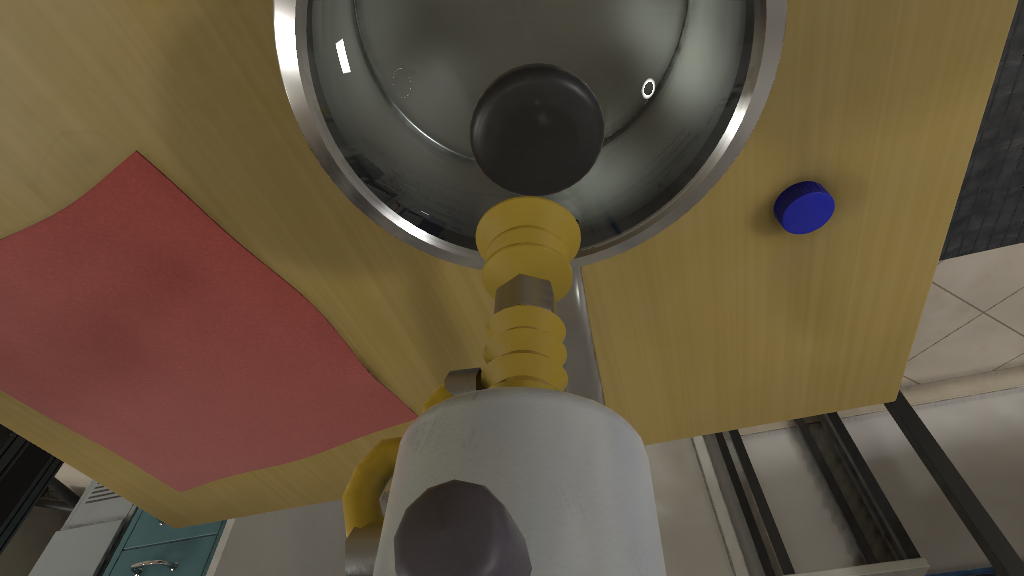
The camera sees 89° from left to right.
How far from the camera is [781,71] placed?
28.5cm

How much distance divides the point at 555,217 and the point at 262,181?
0.882 feet

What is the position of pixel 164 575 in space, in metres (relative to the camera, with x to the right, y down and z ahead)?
(-0.880, 0.728, 1.322)

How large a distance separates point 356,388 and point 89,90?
277mm

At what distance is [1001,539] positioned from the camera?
94.8cm

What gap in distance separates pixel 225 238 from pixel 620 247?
0.27 meters

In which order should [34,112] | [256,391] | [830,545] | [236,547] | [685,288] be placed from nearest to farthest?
1. [34,112]
2. [685,288]
3. [256,391]
4. [236,547]
5. [830,545]

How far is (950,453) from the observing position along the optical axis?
60.06 inches

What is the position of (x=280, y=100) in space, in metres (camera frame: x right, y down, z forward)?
(-0.129, -0.104, 0.290)

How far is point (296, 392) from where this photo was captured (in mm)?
460

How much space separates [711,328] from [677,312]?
3.6 cm

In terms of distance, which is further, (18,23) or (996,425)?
(996,425)

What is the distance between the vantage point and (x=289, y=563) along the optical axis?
1514 mm

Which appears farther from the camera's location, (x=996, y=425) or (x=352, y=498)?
(x=996, y=425)

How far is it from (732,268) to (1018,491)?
1.69m

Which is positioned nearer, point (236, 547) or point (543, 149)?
point (543, 149)

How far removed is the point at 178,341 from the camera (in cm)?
41.4

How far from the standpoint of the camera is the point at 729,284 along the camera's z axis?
1.271ft

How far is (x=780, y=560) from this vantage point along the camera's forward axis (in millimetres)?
1185

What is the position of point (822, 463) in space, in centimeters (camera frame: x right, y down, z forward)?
(93.4, 52.8, 157.1)

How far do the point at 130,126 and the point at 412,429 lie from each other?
0.32 m

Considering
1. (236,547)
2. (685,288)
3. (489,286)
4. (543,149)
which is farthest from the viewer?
(236,547)

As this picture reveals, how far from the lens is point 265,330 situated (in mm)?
408
